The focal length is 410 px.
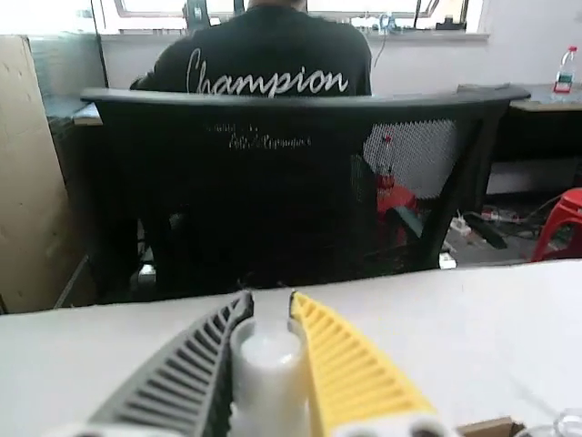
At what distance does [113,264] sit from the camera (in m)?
1.644

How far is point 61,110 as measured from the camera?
135.1 centimetres

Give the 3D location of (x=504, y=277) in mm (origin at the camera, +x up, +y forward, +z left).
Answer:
(-66, 468, -241)

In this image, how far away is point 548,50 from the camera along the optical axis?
1969 millimetres

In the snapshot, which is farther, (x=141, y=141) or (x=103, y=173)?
(x=103, y=173)

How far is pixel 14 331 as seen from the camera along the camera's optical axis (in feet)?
1.275

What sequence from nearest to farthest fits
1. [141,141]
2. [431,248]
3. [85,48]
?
1. [141,141]
2. [431,248]
3. [85,48]

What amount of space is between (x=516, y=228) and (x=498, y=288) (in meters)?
1.847

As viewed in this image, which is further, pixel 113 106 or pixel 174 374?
pixel 113 106

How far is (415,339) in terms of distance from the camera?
14.73 inches

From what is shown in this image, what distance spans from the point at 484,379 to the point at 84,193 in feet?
4.906

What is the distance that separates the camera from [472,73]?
6.533ft

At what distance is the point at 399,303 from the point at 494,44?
1960 millimetres

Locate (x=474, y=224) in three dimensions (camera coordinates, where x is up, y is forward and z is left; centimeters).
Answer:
(-2.5, 212.0, -93.7)

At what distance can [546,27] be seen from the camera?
1927 mm

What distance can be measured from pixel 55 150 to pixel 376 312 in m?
1.241

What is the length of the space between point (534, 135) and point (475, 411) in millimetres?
2044

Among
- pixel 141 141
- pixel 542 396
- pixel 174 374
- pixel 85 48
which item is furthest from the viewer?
pixel 85 48

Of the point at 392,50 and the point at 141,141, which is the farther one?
the point at 392,50

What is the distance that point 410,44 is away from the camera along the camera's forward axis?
1.908 m

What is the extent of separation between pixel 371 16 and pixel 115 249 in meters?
1.541

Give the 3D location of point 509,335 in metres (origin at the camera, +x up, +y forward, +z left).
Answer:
(-0.106, 0.376, -0.199)

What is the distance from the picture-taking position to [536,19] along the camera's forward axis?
75.10 inches
